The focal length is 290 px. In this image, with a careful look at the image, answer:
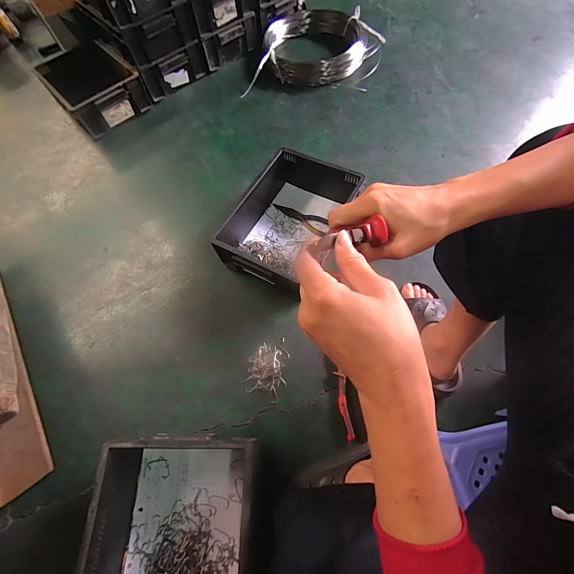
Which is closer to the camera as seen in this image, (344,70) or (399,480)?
(399,480)

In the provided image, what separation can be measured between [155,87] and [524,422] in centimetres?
134.4

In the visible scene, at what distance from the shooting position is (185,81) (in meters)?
1.076

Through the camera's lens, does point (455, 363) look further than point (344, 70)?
No

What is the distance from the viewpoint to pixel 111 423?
2.038 ft

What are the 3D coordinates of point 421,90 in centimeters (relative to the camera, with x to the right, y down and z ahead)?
(45.8, -66.7, 99.1)

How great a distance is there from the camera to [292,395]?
0.610m

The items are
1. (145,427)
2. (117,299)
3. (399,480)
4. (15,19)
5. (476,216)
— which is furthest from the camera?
(15,19)

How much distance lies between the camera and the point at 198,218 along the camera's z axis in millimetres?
831

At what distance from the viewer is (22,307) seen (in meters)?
0.758

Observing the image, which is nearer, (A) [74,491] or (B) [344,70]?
(A) [74,491]

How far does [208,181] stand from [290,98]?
45.1cm

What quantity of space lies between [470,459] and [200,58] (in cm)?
138.9

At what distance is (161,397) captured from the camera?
633mm

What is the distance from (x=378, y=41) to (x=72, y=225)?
47.04 inches

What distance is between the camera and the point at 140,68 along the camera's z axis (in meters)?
0.963

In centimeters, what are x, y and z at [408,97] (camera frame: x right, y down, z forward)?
(41.2, -64.2, 98.8)

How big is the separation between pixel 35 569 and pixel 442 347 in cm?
84.4

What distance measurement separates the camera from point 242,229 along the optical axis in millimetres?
796

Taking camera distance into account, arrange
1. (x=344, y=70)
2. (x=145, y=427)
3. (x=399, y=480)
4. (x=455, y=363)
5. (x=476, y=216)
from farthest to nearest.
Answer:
(x=344, y=70), (x=145, y=427), (x=455, y=363), (x=476, y=216), (x=399, y=480)

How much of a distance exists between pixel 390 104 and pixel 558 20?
2.712 ft

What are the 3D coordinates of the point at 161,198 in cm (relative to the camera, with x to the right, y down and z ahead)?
(-37.2, -26.4, 86.6)

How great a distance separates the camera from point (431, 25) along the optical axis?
3.848ft
